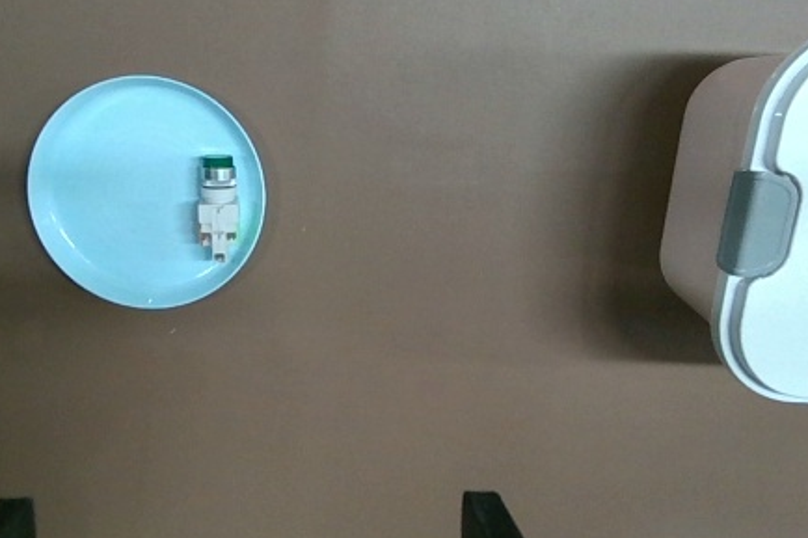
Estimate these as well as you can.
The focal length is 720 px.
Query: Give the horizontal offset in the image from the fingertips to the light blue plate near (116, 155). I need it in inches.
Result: left by 5.3 in
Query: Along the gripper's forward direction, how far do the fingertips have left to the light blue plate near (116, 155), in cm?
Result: roughly 41.3 cm
